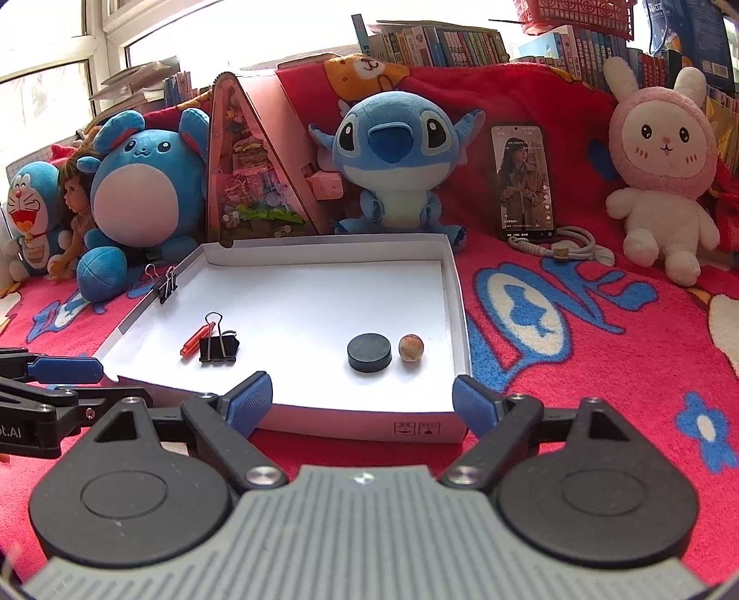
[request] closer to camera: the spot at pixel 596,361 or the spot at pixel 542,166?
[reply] The spot at pixel 596,361.
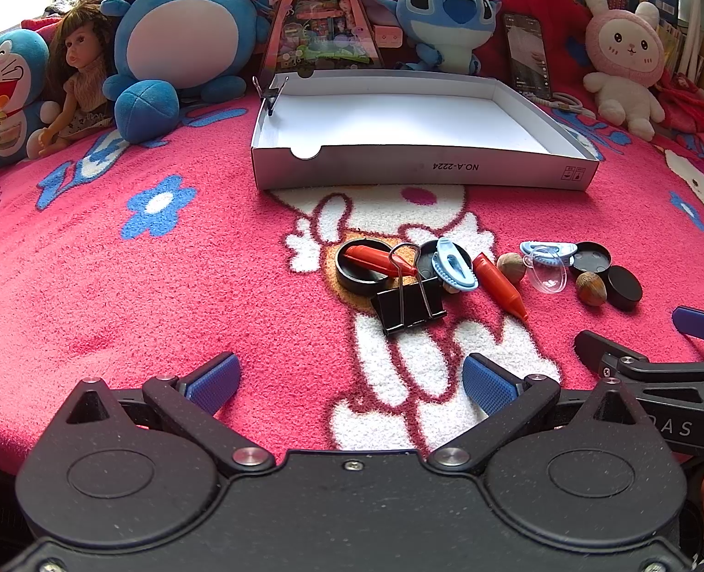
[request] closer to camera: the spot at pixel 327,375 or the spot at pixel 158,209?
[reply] The spot at pixel 327,375.
